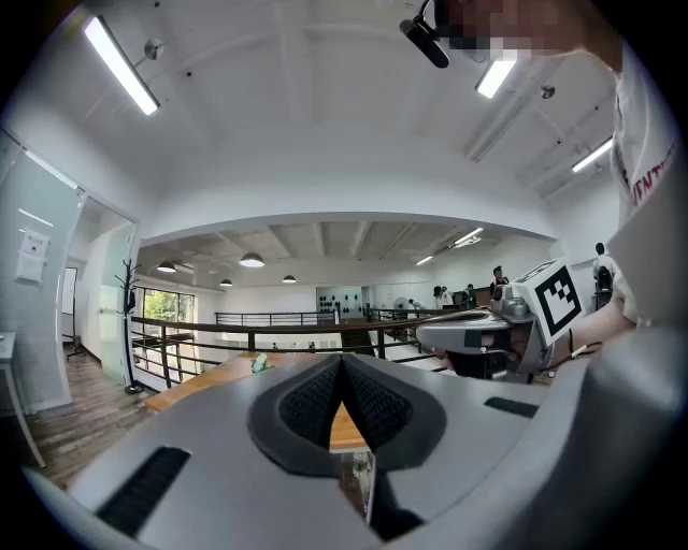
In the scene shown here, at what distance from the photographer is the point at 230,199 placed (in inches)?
66.07

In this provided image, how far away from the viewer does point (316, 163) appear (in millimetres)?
1822

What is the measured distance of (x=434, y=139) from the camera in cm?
205.8

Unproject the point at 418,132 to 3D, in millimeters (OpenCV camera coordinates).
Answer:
(1294, -2409, 2041)

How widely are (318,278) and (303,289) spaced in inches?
31.68

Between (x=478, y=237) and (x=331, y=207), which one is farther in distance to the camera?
(x=478, y=237)

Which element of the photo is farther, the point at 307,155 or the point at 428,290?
the point at 428,290

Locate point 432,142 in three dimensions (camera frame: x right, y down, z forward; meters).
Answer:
(1.539, -2.263, 2.065)

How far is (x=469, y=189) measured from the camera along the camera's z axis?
193.4 cm

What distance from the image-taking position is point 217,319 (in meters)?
6.401

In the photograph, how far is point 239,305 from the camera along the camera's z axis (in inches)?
257.57

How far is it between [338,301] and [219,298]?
5524 millimetres

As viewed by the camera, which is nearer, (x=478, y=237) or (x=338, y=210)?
(x=338, y=210)

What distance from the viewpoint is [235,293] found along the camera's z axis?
6626 millimetres

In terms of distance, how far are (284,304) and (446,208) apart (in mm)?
6568

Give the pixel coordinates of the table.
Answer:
(199, 384)

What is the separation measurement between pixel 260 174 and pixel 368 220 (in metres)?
1.506

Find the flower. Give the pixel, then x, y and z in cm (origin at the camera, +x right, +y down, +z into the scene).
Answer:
(258, 363), at (-37.4, 39.7, 63.5)

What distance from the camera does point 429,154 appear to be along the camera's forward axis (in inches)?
78.96
